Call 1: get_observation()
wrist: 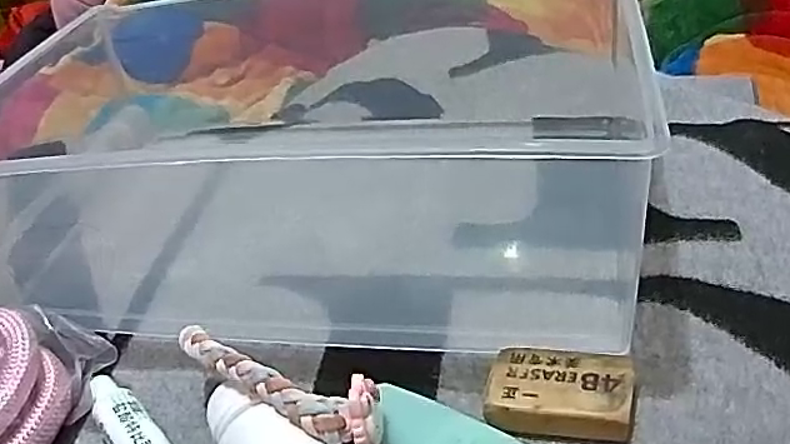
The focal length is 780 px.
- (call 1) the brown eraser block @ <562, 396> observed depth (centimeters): 19.8
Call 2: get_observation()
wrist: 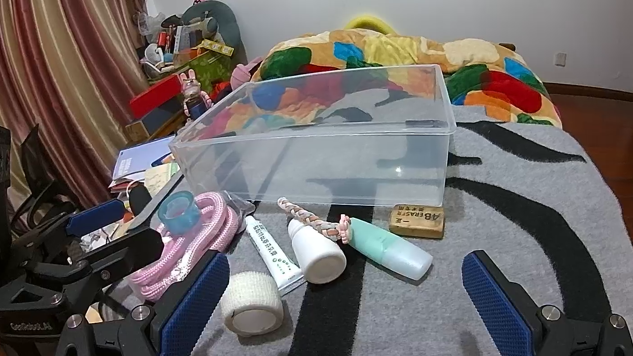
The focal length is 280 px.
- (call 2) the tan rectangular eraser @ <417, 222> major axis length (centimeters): 4.0
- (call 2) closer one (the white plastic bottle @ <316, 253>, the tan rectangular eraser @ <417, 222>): white plastic bottle
